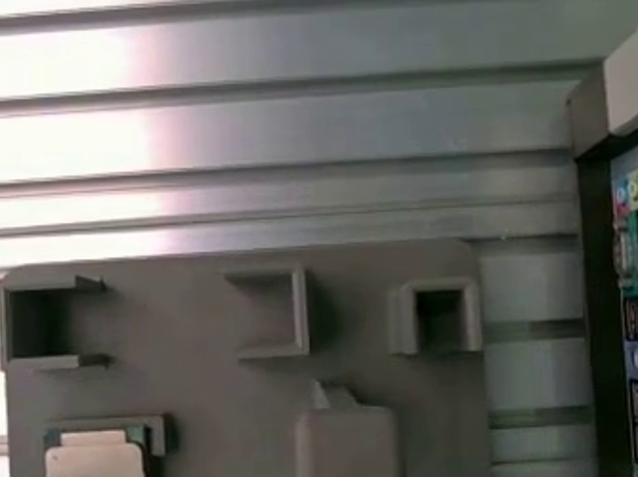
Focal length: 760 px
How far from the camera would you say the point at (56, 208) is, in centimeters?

35.4 centimeters

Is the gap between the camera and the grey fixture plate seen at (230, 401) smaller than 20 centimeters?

No

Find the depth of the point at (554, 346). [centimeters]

34.8 centimeters

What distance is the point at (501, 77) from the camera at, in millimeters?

365 millimeters

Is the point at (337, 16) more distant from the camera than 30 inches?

No

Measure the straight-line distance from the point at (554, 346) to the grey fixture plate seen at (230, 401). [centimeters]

15.0 centimeters

